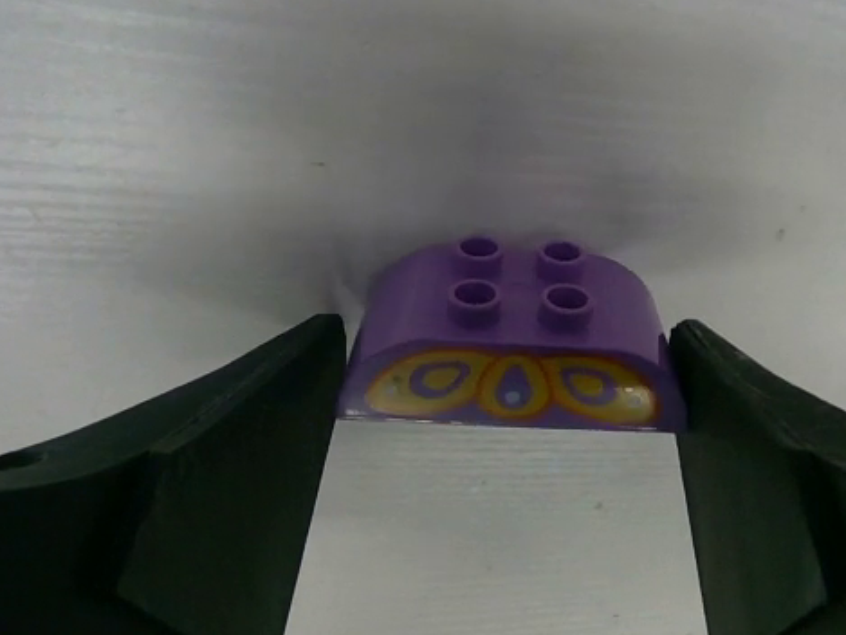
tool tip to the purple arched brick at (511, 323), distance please 28 mm, roughly.
